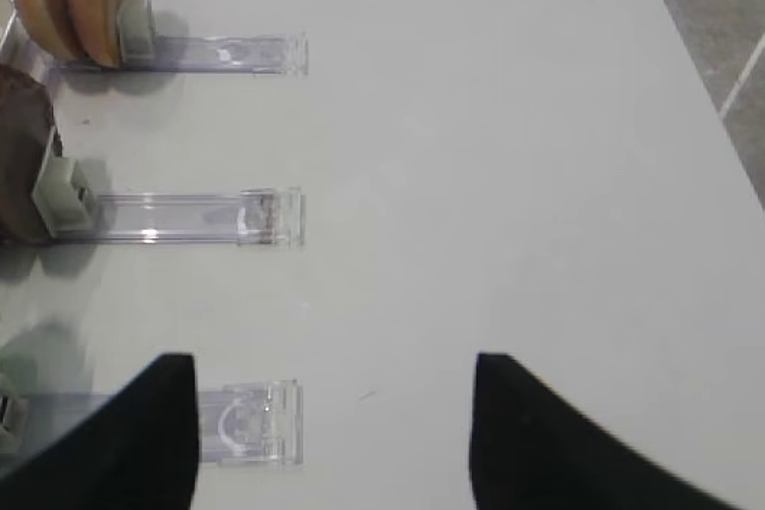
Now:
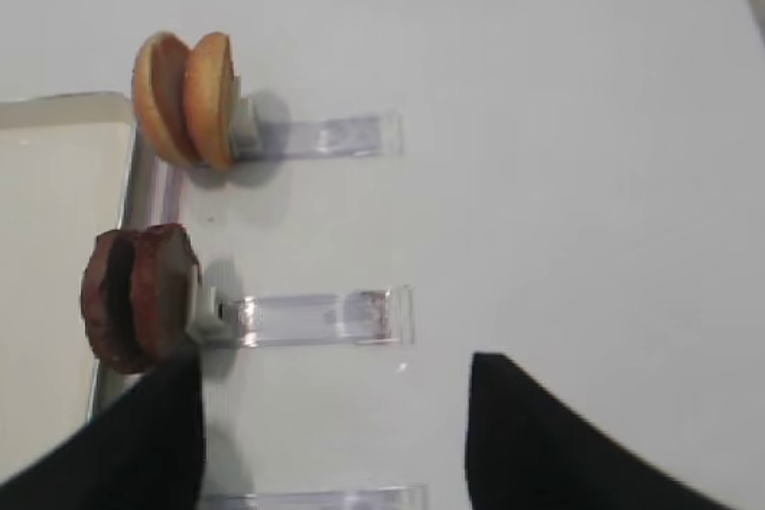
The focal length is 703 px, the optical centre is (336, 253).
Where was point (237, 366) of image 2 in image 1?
[94, 261]
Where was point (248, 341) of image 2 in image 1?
[111, 236]
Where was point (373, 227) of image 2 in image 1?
[267, 136]
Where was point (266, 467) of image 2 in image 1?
[113, 363]
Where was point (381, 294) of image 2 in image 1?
[270, 194]
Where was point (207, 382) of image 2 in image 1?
[53, 275]
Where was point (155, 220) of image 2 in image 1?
hidden
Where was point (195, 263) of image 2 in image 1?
[57, 138]
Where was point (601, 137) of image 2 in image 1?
[508, 74]
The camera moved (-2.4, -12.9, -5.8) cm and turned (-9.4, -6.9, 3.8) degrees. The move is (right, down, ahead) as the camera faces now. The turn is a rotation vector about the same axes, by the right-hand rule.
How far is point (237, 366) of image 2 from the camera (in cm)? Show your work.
Same point in image 1: (94, 261)
Lens distortion: small
With the camera's turn undone = (94, 261) rotated by (9.4, 6.9, -3.8) degrees = (181, 159)
Disparity in y = 159 − 366 = -207 px
Pixels from centre = 159 − 253 = -94 px
Depth = (focal length × move down − pixels from centre × move ahead) / disparity = (703 × (-12.9) − (-94) × (-5.8)) / (-207) = (-9068.7 − 545.2) / (-207) = -9613.9 / (-207) = 46.4 cm
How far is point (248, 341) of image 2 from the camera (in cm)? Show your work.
Same point in image 1: (111, 236)
Lens distortion: small
With the camera's turn undone = (111, 236) rotated by (9.4, 6.9, -3.8) degrees = (194, 133)
Disparity in y = 133 − 341 = -208 px
Pixels from centre = 133 − 253 = -120 px
Depth = (focal length × move down − pixels from centre × move ahead) / disparity = (703 × (-12.9) − (-120) × (-5.8)) / (-208) = (-9068.7 − 696) / (-208) = -9764.7 / (-208) = 46.9 cm
